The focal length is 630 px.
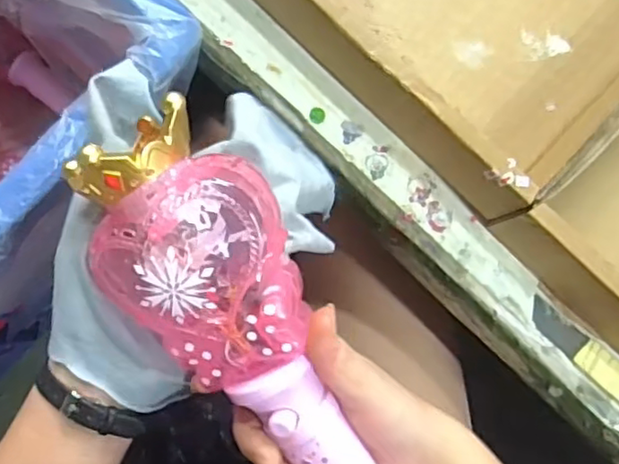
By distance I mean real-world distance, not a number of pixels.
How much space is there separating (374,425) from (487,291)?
0.450ft

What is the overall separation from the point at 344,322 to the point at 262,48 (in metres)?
0.24

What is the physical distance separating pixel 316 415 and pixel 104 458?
0.11 m

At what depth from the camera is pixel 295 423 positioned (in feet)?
0.99

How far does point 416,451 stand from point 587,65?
274mm

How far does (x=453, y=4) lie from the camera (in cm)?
43.6

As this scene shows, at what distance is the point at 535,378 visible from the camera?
0.43m

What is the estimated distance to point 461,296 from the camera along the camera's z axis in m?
0.42

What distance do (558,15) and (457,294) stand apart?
0.646ft

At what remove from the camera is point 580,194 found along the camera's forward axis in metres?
0.42

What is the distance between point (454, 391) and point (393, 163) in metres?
0.24

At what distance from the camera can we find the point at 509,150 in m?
0.42

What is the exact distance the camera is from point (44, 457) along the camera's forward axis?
302 millimetres

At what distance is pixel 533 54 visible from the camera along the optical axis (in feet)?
1.44

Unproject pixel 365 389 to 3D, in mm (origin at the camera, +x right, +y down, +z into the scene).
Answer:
(25, 76, 312)

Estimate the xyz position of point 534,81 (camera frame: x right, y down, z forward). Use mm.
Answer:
(142, -98, 436)

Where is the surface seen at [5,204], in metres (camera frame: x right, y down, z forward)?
(-0.180, -0.016, 0.352)

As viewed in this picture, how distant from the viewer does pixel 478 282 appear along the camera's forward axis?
16.48 inches
